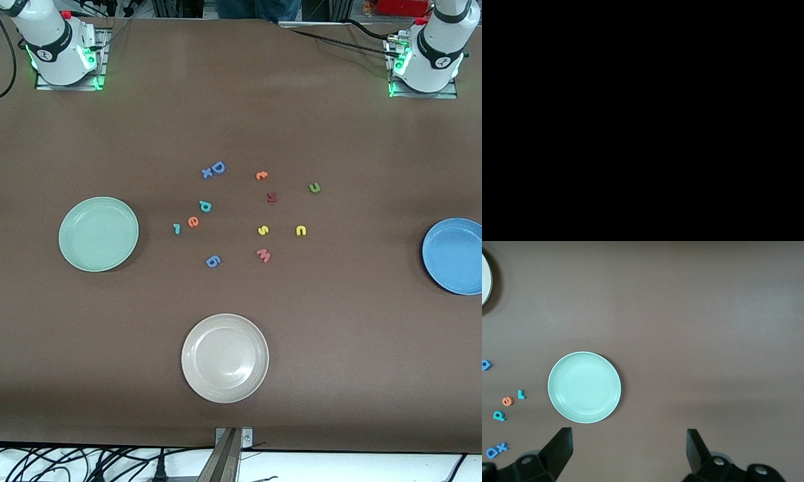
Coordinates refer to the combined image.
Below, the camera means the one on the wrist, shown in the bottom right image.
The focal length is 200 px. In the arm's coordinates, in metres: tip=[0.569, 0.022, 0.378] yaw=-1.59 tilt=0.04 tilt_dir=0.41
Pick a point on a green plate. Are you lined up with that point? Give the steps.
Green plate: at (584, 387)
Going straight down, the gripper lands at: (641, 372)
Error right in the picture ~ -0.160 m
Error up in the picture ~ -0.039 m
Picture right, in the arm's axes = (cos(yaw), sin(yaw)) = (cos(-1.59), sin(-1.59)) = (-0.019, -1.000)
Picture up, in the arm's axes = (-sin(yaw), cos(yaw)) = (1.000, -0.019)
Move = error right * picture right + error up * picture up = -0.160 * (-0.019, -1.000) + (-0.039) * (1.000, -0.019) = (-0.036, 0.161) m
Goal = tip + move = (0.569, 0.022) + (-0.036, 0.161) = (0.533, 0.183) m
Length of the move = sqrt((-0.036)**2 + 0.161**2) = 0.165 m
Lined up (within 0.02 m)? 0.165 >= 0.02, so no
